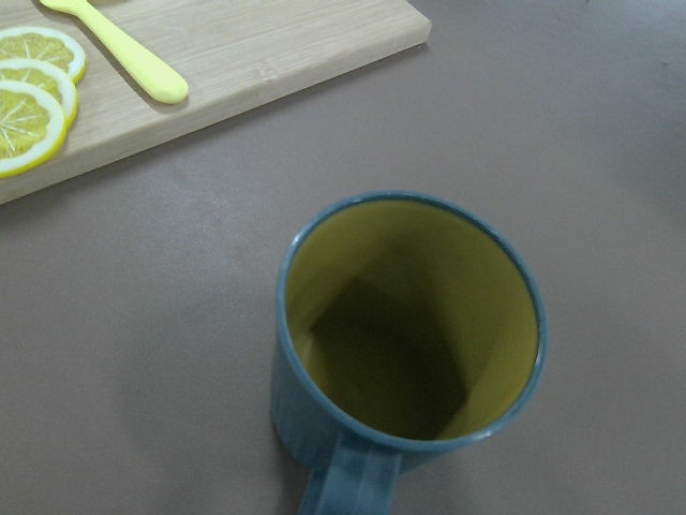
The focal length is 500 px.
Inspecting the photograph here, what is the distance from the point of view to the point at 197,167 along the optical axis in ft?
0.913

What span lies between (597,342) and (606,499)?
0.256 feet

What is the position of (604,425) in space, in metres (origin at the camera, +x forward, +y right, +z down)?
(0.241, 0.126, 0.080)

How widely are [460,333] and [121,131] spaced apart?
0.200m

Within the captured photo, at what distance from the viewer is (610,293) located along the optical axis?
284 mm

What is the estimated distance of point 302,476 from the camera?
0.673ft

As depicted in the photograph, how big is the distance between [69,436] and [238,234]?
11.8 centimetres

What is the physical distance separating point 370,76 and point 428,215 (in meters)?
0.206

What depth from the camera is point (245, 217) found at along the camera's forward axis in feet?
0.876

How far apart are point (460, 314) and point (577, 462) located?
0.101 m

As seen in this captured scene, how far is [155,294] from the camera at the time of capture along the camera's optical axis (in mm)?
235

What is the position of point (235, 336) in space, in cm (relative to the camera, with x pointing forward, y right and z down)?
(23.1, -5.0, 3.5)

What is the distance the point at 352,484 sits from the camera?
127mm

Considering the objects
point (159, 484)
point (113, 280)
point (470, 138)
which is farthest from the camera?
point (470, 138)

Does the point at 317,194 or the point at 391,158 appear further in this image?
the point at 391,158

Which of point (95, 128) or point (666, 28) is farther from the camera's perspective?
point (666, 28)

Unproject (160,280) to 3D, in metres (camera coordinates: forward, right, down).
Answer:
(0.239, -0.088, 0.010)

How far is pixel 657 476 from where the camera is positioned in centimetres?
23.2

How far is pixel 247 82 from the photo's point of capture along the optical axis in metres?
0.299

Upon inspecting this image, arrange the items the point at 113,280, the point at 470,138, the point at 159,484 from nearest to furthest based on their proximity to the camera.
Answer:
1. the point at 159,484
2. the point at 113,280
3. the point at 470,138

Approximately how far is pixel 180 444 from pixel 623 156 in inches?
13.26

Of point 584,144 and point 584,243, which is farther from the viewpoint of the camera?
point 584,144

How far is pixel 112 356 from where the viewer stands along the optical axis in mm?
217
